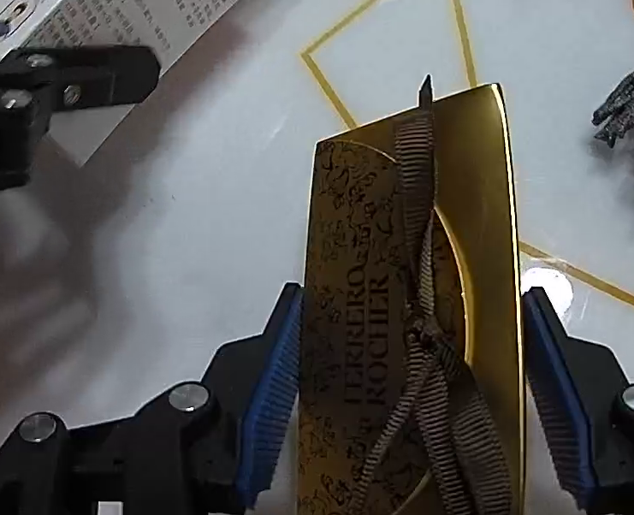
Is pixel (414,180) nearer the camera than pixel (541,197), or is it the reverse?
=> pixel (414,180)
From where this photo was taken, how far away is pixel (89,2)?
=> 4.9 inches
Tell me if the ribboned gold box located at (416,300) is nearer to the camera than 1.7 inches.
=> no
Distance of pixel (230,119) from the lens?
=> 7.0 inches
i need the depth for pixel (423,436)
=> 3.9 inches
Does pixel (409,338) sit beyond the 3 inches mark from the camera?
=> yes
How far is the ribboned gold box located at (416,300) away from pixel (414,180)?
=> 1.0 inches
